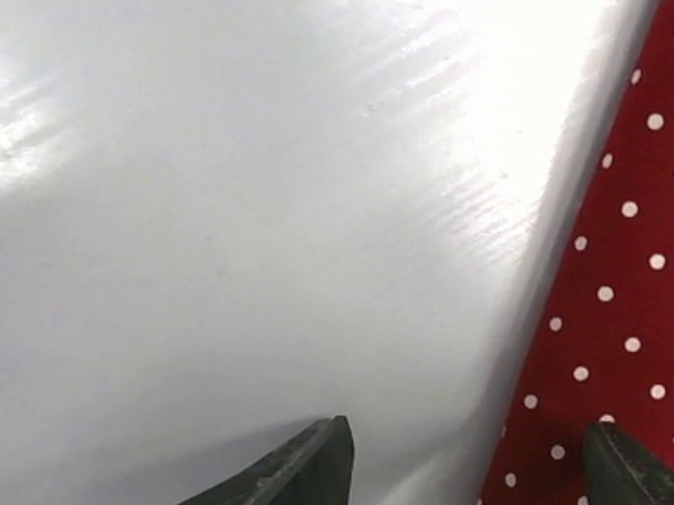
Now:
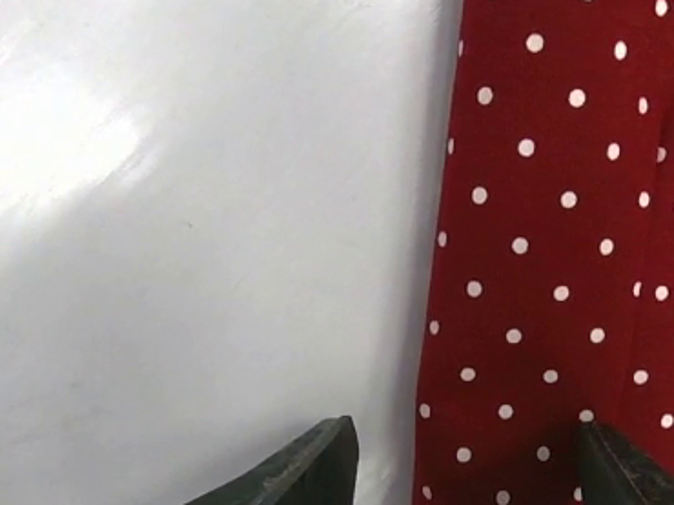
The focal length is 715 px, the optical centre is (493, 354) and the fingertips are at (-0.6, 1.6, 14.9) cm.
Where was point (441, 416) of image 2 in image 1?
[546, 410]
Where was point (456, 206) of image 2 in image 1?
[601, 216]
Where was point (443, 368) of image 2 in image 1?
[559, 363]
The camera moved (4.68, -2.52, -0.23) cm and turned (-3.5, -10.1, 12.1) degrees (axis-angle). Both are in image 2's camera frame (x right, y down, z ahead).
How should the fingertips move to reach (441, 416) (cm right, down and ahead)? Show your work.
Same point in image 1: (546, 410)
Lens distortion: small
Corrected for the turn = (546, 410) rotated by (3.5, 10.1, -12.1) degrees = (681, 341)
Shift in x = 681 - 441 = 240 px
Pixels from centre = 681 - 493 = 188 px
Depth = (focal length × move right - pixels from centre × move ahead) / shift = (715 × 4.68 - 188 × (-0.23)) / 240 = (3346.2 - (-43.24)) / 240 = 3389.44 / 240 = 14.1 cm
Right of the camera = (x - centre x) × depth / focal length = (441 - 493) × 14.1 / 715 = -1.0 cm
Down from the camera = (y - centre y) × depth / focal length = (416 - 354) × 14.1 / 715 = 1.2 cm
Offset = (right, down, depth) - fingertips = (-1.0, 1.2, 14.1) - (-0.6, 1.6, 14.9) = (-0.4, -0.4, -0.8) cm
Is that point where the fingertips would close? yes
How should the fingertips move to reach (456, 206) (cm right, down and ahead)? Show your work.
Same point in image 1: (601, 216)
Lens distortion: small
Corrected for the turn = (601, 216) rotated by (3.5, 10.1, -12.1) degrees = (698, 129)
Shift in x = 698 - 456 = 242 px
Pixels from centre = 698 - 493 = 205 px
Depth = (focal length × move right - pixels from centre × move ahead) / shift = (715 × 4.68 - 205 × (-0.23)) / 242 = (3346.2 - (-47.15)) / 242 = 3393.35 / 242 = 14.0 cm
Right of the camera = (x - centre x) × depth / focal length = (456 - 493) × 14.0 / 715 = -0.7 cm
Down from the camera = (y - centre y) × depth / focal length = (206 - 354) × 14.0 / 715 = -2.9 cm
Offset = (right, down, depth) - fingertips = (-0.7, -2.9, 14.0) - (-0.6, 1.6, 14.9) = (-0.1, -4.5, -0.9) cm
Is that point where the fingertips would close? no
